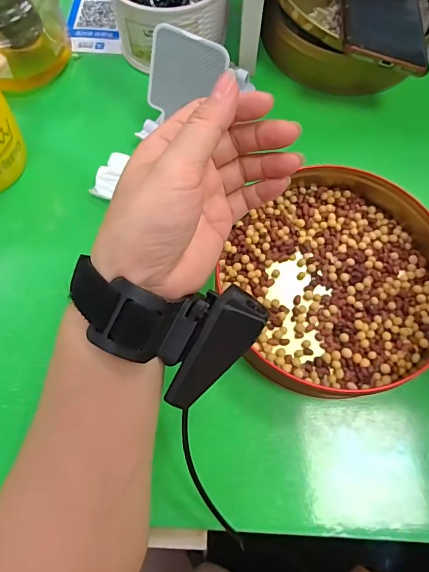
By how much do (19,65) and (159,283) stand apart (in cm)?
32.5

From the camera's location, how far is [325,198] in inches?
13.22

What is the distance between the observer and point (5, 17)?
0.331 metres

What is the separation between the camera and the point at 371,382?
0.296 meters

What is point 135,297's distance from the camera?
191mm

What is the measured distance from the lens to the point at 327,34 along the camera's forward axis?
331 millimetres

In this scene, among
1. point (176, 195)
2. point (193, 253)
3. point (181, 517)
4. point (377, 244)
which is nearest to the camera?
point (176, 195)

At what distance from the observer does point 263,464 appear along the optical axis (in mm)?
292

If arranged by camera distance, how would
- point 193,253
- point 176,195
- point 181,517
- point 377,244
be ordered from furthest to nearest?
point 377,244 > point 181,517 > point 193,253 > point 176,195

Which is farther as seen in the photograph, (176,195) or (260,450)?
(260,450)

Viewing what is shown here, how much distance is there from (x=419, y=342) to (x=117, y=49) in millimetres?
393

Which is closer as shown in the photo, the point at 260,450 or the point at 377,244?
the point at 260,450

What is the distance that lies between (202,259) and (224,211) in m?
0.039

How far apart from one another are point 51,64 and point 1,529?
1.285 feet

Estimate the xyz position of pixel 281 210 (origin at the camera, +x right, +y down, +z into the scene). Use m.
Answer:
(0.055, -0.063, 0.335)

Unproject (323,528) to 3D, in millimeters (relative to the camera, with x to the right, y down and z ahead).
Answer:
(71, 156, 282)

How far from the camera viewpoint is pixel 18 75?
37.9cm

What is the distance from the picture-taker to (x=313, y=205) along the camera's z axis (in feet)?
1.095

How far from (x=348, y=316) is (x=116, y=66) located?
1.095ft

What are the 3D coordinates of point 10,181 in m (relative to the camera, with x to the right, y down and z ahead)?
(-0.181, -0.093, 0.350)

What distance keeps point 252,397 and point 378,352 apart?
9.5 cm

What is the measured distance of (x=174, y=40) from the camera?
0.289 meters

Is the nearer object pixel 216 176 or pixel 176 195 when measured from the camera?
pixel 176 195
